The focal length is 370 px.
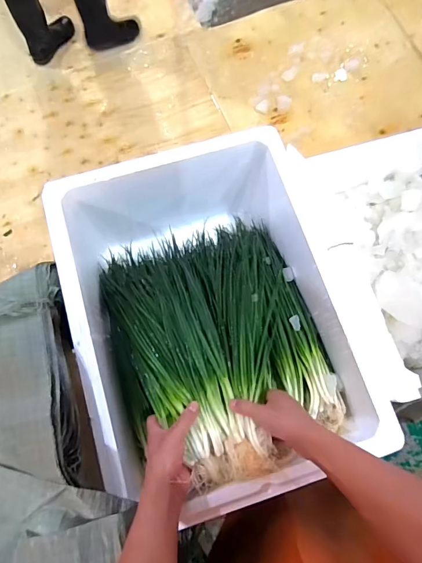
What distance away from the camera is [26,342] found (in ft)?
1.78

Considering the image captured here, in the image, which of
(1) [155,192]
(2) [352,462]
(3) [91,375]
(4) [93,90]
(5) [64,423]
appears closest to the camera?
(2) [352,462]

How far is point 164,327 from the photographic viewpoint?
66.0 centimetres

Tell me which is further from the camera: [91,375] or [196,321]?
[196,321]

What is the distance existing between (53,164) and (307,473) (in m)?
1.50

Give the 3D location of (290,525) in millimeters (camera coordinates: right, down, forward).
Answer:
(116, 356, 543)

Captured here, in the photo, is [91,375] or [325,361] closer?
[91,375]

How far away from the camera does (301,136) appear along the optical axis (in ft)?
5.21

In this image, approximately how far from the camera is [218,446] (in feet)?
1.87

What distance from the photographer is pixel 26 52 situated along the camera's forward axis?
1639 mm

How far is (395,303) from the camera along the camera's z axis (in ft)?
2.26

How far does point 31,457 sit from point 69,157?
1354mm

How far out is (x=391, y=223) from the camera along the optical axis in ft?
2.51

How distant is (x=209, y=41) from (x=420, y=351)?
1.68 m

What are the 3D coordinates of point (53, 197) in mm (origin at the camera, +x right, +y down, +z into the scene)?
(-271, -144, 640)

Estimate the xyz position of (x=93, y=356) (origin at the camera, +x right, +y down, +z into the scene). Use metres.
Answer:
(-0.185, 0.117, 0.582)

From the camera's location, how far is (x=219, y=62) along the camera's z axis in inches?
66.55

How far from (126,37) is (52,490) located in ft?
6.09

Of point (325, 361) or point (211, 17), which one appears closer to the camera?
point (325, 361)

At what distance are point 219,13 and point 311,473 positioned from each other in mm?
2008

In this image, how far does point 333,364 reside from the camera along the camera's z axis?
68.3 centimetres

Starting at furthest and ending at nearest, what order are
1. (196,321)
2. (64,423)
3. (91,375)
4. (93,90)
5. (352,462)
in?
1. (93,90)
2. (196,321)
3. (91,375)
4. (64,423)
5. (352,462)

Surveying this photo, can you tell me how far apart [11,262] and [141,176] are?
3.159 feet
